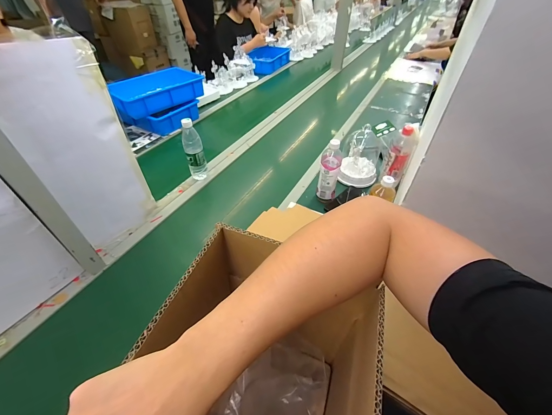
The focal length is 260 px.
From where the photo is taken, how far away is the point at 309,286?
8.92 inches

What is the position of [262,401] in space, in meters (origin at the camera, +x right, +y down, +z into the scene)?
(-0.024, 0.342, 0.457)

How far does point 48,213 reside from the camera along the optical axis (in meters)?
0.57

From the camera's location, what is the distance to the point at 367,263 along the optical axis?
23.6 cm

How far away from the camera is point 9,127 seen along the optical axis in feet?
1.69

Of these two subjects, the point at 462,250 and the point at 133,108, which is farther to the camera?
the point at 133,108

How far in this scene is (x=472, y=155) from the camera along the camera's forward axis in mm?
507

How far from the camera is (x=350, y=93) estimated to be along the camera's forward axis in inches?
72.23

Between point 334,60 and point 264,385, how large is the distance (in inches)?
81.59

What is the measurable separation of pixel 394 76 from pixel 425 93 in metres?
0.40

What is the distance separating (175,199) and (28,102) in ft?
1.52

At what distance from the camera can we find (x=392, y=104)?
1628 millimetres

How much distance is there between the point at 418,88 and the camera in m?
1.70

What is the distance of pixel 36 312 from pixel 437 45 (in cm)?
282.2

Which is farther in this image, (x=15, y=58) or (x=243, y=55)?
(x=243, y=55)

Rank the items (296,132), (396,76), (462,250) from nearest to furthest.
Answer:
(462,250), (296,132), (396,76)

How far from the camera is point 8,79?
49.4 cm

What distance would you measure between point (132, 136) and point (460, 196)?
1.35m

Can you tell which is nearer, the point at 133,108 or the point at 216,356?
the point at 216,356

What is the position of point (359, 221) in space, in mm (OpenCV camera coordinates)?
(81, 14, 251)

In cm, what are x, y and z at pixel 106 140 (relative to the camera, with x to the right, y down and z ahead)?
(-43.8, -17.3, 66.9)

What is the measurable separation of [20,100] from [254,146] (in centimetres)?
78.1

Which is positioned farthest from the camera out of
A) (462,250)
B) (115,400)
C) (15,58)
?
(15,58)
